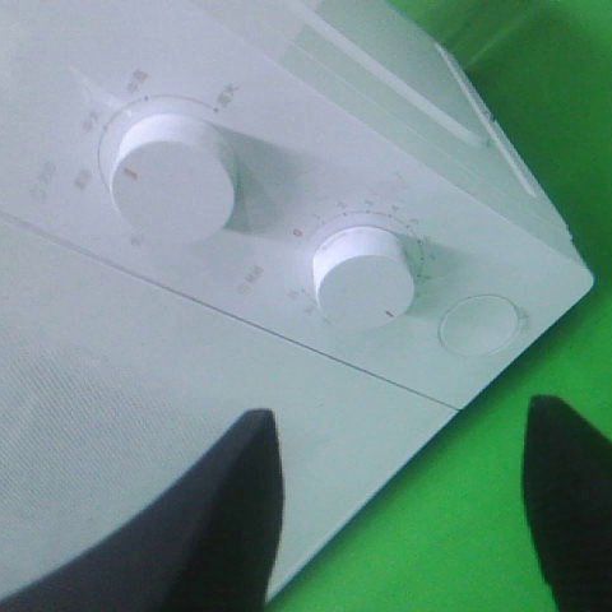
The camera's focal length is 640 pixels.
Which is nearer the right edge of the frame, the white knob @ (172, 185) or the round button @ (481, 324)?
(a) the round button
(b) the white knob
(a) the round button
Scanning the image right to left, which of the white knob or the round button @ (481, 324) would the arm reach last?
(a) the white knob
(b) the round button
(a) the white knob
